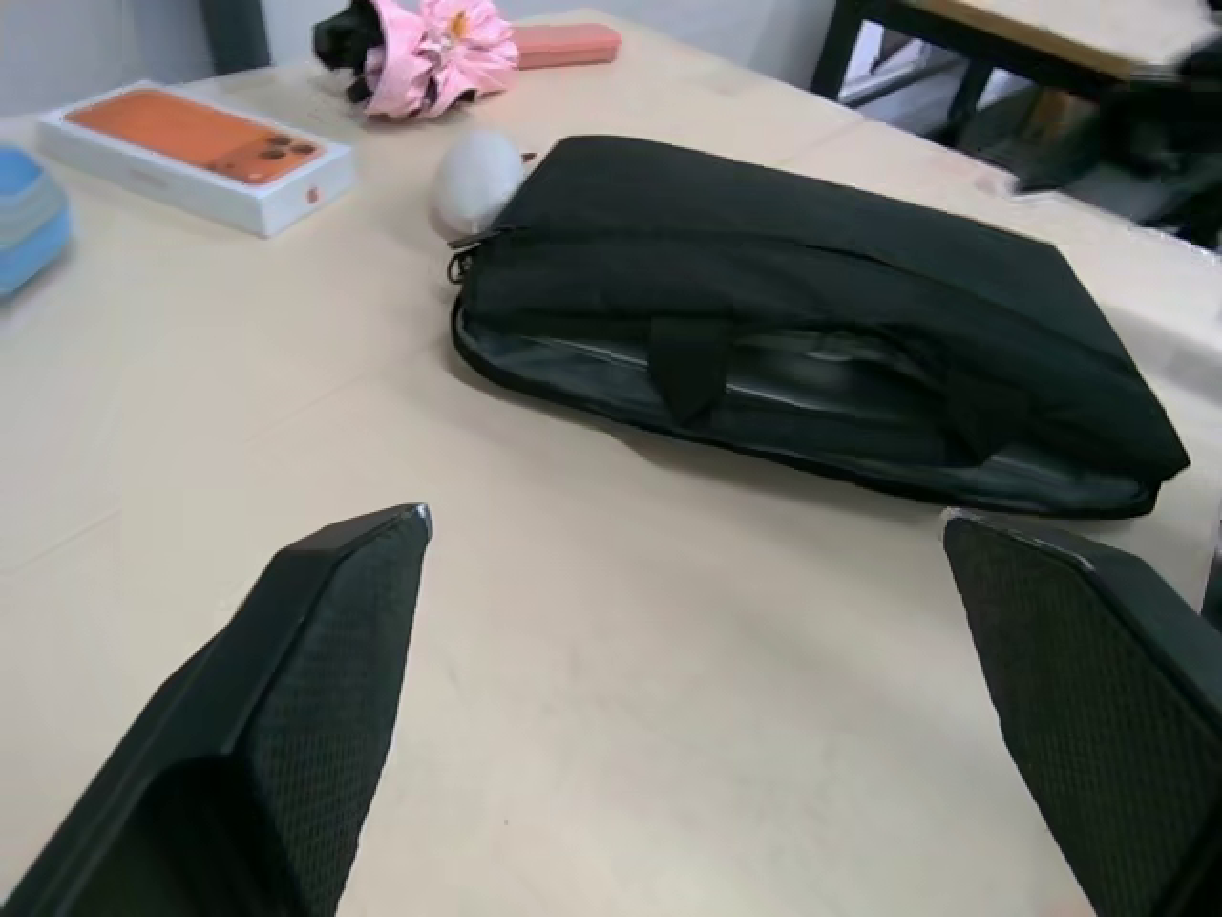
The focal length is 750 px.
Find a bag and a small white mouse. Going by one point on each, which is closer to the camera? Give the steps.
Bag: pixel (888, 344), depth: about 34.9 cm
Small white mouse: pixel (482, 172), depth: about 47.3 cm
Depths: 34.9 < 47.3
Closer to the camera: bag
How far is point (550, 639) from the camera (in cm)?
28.6
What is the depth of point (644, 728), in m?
0.262
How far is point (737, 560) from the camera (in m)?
0.319
